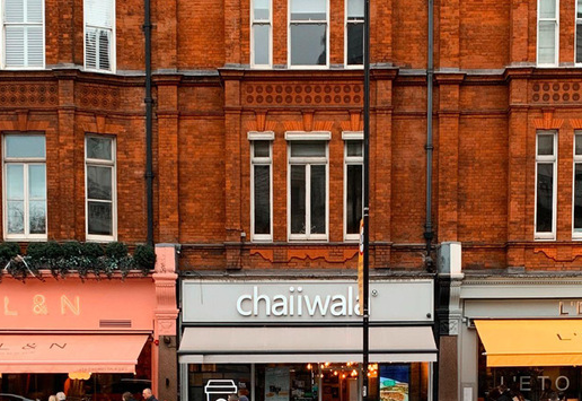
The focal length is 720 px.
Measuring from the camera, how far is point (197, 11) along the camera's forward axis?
1543 centimetres

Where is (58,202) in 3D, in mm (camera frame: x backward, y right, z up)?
(-15029, -4831, -42)

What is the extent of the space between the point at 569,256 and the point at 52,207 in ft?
35.7

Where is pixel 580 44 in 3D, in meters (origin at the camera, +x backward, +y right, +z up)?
(-15.05, 6.17, 3.32)

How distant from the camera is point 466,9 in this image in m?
15.2

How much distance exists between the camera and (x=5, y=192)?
50.2ft

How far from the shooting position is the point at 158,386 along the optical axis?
1509 centimetres

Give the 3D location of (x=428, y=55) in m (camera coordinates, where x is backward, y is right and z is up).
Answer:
(-15.14, 2.93, 3.08)

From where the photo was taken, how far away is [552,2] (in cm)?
1503

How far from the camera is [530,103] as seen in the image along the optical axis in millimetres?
14916

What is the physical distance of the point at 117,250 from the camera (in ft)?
49.0

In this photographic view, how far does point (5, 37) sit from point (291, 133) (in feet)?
20.8

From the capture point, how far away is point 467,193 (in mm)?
15382

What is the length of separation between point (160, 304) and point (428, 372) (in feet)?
18.9

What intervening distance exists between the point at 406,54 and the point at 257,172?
410cm

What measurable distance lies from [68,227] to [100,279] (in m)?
1.28

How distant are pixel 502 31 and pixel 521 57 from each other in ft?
2.54

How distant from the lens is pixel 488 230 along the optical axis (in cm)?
1537
